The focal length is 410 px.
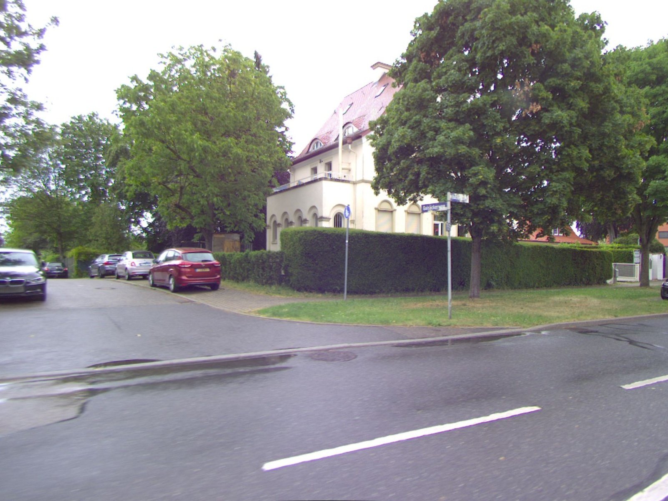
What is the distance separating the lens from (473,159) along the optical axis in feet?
36.5

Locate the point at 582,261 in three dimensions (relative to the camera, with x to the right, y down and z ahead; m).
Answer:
(15.18, 0.67, 25.30)

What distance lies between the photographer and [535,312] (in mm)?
10757

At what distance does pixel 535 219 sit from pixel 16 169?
593 inches

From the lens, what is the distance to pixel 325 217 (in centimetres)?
2491

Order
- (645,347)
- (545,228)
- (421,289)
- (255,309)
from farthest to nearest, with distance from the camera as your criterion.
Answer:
(421,289) → (545,228) → (255,309) → (645,347)

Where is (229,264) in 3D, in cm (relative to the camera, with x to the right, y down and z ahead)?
(-463, 59, 1811)

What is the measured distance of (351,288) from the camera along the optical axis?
1585 centimetres

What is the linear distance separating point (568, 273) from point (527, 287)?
6.23 m

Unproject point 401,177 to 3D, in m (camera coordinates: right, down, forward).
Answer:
(2.02, -2.13, 12.44)

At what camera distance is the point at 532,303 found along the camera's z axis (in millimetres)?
12752

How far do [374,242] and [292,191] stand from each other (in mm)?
12868

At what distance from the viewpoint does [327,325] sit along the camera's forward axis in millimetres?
9455

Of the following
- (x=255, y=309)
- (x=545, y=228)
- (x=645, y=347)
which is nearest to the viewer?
(x=645, y=347)

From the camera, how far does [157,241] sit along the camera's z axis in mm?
46401

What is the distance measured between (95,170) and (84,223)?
560cm

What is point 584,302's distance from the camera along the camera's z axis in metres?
13.0

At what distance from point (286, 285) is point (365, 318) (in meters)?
6.84

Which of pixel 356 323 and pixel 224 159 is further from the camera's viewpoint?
pixel 224 159

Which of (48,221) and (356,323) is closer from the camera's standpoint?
(356,323)

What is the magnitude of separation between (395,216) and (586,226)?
155 ft

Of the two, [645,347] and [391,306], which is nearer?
[645,347]

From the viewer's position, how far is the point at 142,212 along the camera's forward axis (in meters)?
40.5
